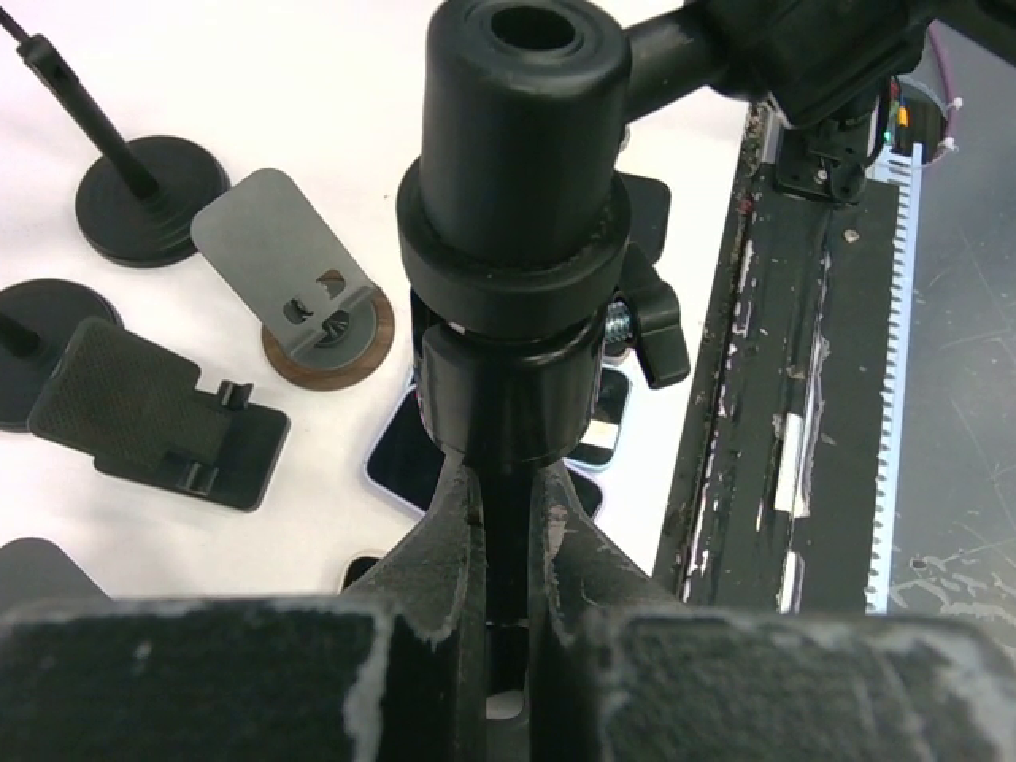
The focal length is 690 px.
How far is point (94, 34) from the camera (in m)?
0.587
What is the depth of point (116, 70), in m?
0.573
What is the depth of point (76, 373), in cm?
35.4
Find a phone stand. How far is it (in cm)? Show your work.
Position in the image: (184, 440)
Edge pixels: (54, 375), (273, 471)
Size in pixels = √((273 - 54)² + (471 - 375)²) = 239 px
Actual size ≈ 14.0 cm
Depth = focal length · actual size / size in pixels = 690 · 14.0 / 239 = 40.4 cm
